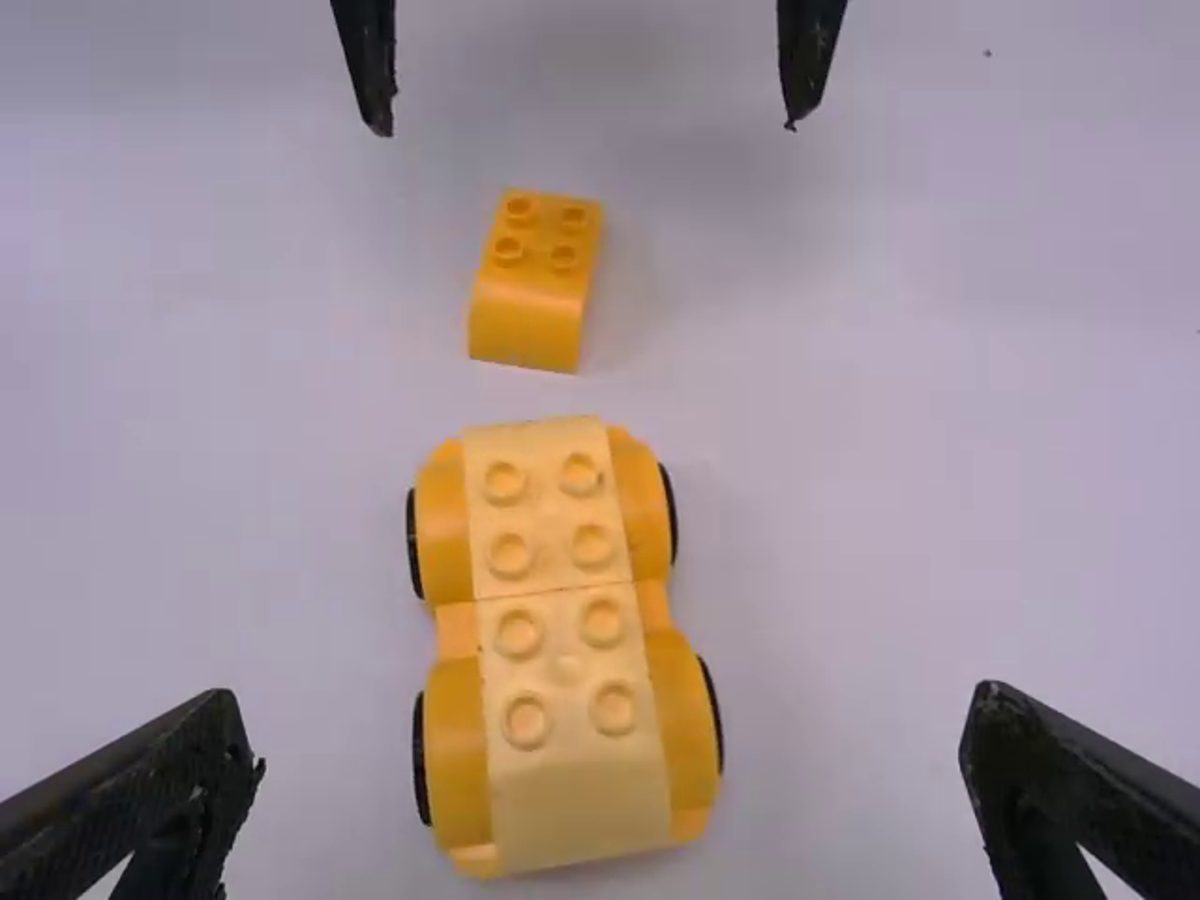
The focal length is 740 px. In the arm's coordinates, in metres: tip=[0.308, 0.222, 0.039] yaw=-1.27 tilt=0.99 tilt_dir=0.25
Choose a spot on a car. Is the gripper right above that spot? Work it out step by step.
Car: at (563, 645)
Spot straight below the gripper: (588, 777)
Error right in the picture ≈ -0.006 m
Error up in the picture ≈ 0.023 m
Picture right, in the arm's axes = (cos(yaw), sin(yaw)) = (cos(-1.27), sin(-1.27)) = (0.296, -0.955)
Picture up, in the arm's axes = (-sin(yaw), cos(yaw)) = (0.955, 0.296)
Move = error right · picture right + error up · picture up = -0.006 · (0.296, -0.955) + 0.023 · (0.955, 0.296) = (0.020, 0.013) m
Target = tip + move = (0.308, 0.222) + (0.020, 0.013) = (0.328, 0.235) m
Distance to move = √(0.020² + 0.013²) = 0.024 m
Lined up (within 0.02 m)? 0.024 ≥ 0.02, so no
